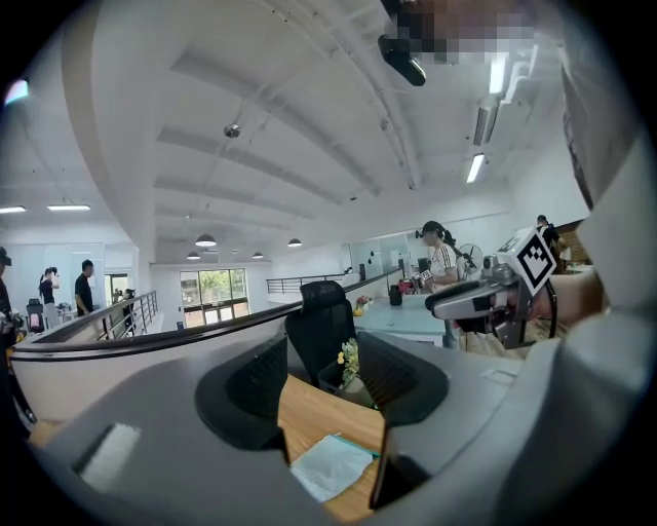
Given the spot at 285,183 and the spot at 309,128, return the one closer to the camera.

The spot at 309,128.

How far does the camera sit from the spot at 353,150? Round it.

10 ft.

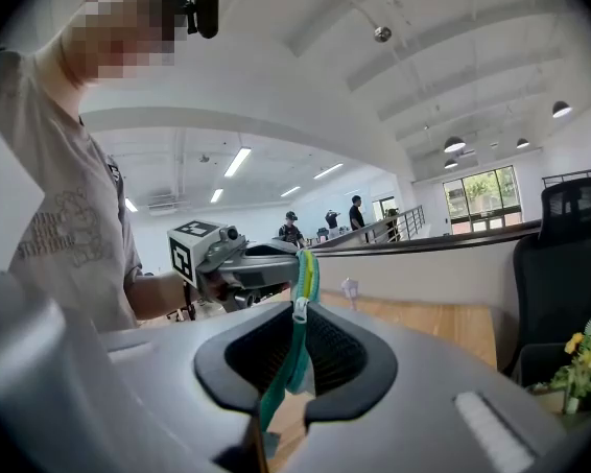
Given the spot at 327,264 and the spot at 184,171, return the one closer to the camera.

The spot at 327,264.

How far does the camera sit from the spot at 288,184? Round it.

23 ft.

